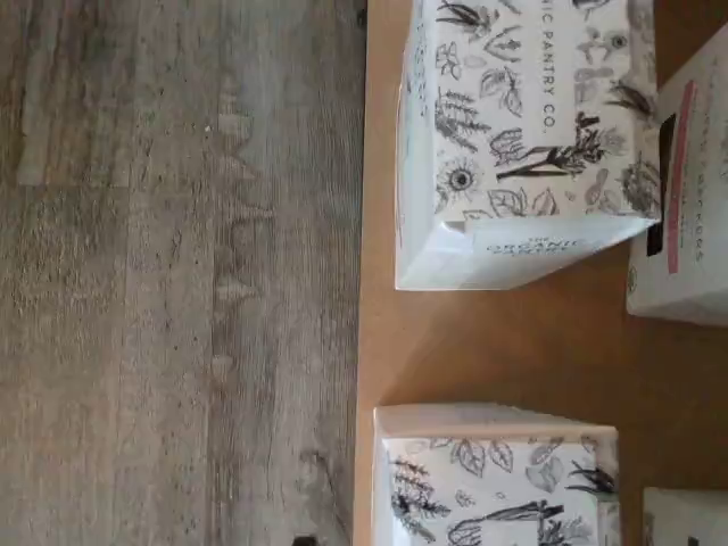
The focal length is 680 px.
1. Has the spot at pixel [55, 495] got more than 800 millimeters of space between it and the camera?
No
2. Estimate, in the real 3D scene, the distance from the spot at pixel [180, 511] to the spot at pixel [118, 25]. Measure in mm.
319
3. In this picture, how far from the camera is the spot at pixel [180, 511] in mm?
427
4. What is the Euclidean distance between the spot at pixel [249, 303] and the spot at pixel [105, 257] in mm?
97
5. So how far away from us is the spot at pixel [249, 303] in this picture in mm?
443
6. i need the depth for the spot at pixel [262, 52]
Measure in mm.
465
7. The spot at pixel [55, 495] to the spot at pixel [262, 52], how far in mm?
313
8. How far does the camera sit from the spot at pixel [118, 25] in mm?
461
